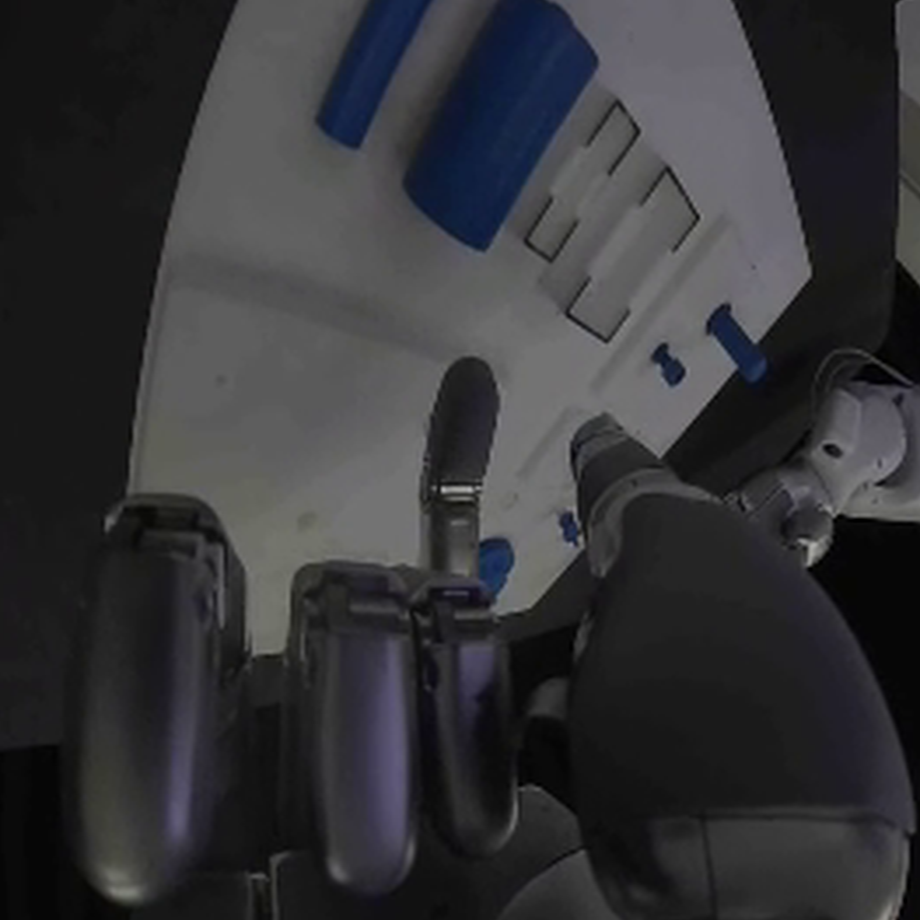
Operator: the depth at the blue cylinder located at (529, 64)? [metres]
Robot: Somewhere near 0.104 metres.
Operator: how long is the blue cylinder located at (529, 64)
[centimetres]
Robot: I make the blue cylinder located at (529, 64) about 6.1 centimetres.
